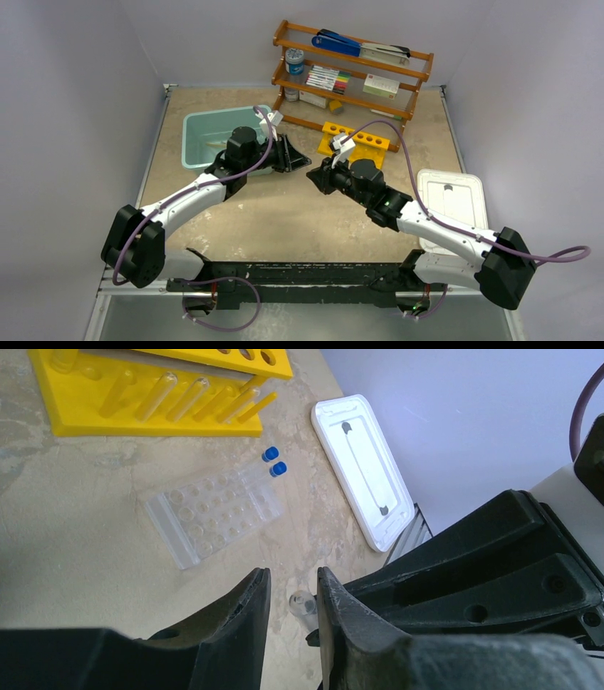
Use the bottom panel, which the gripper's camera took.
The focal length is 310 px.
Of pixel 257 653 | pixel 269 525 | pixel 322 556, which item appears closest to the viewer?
pixel 257 653

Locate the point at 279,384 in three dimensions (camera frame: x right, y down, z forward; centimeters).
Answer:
(-3.6, -21.9, 50.8)

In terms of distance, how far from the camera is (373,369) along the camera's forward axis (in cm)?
64.4

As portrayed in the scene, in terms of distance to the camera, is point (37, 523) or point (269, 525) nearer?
point (37, 523)

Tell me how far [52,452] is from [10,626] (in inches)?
5.47

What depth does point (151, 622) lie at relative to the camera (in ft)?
0.941

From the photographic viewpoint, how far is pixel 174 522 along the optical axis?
12.41 inches

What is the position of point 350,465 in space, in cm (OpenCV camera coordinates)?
(9.3, -10.3, 59.3)

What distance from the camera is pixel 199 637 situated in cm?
6.9

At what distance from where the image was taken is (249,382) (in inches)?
16.12

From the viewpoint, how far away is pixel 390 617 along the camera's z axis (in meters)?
0.151

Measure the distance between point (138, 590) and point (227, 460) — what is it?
18.5cm

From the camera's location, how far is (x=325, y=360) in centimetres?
68.0

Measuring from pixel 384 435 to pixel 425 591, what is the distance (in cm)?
59.4

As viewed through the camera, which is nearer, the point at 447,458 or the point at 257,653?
the point at 257,653

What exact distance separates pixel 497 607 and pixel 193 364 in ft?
1.312

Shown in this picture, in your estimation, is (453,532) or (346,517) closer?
(453,532)

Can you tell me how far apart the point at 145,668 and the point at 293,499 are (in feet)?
1.394

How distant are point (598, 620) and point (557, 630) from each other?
0.021 metres

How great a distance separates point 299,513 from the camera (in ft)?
1.522

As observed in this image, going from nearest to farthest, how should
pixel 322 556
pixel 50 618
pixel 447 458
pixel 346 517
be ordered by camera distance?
pixel 50 618 < pixel 322 556 < pixel 346 517 < pixel 447 458

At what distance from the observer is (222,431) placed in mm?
386

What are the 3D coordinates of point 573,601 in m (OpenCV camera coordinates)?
(0.108, 0.033, 0.121)
